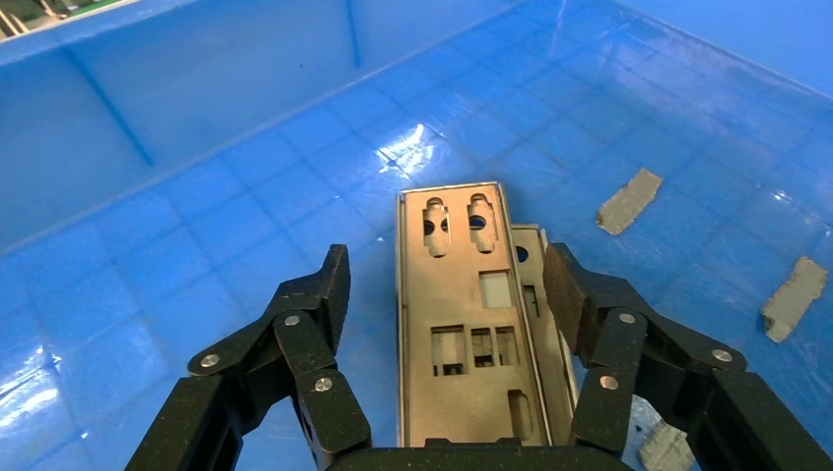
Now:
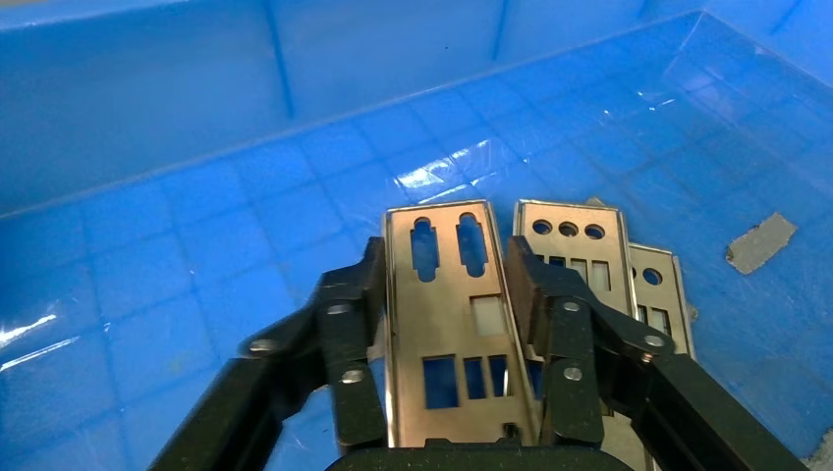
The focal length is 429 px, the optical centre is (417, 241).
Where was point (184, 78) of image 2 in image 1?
[8, 149]
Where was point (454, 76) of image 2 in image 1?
[319, 91]
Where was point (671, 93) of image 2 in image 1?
[539, 68]
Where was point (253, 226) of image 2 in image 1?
[119, 282]
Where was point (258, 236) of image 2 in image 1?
[124, 292]
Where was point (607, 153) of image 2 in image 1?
[477, 140]
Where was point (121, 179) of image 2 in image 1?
out of view
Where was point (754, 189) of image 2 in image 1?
[622, 149]
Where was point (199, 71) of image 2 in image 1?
[24, 138]
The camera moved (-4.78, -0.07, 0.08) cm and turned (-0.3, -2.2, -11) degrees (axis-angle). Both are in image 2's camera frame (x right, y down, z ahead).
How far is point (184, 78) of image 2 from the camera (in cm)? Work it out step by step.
Match in image 1: (8, 149)
Lens distortion: small
With the camera's turn undone = (8, 149) rotated by (0.3, 2.2, 11) degrees = (62, 77)
Shift in x = 62 - 184 = -122 px
Pixels from centre = 62 - 417 = -355 px
Depth = (focal length * move right - pixels from centre * move ahead) / shift = (429 * (-4.78) - (-355) * 0.08) / (-122) = (-2050.62 - (-28.4)) / (-122) = -2022.22 / (-122) = 16.6 cm
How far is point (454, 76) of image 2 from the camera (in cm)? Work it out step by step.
Match in image 1: (319, 91)
Lens distortion: small
With the camera's turn undone = (319, 91) rotated by (0.3, 2.2, 11) degrees = (366, 75)
Shift in x = 366 - 454 = -88 px
Pixels from centre = 366 - 417 = -51 px
Depth = (focal length * move right - pixels from centre * move ahead) / shift = (429 * (-4.78) - (-51) * 0.08) / (-88) = (-2050.62 - (-4.08)) / (-88) = -2046.54 / (-88) = 23.3 cm
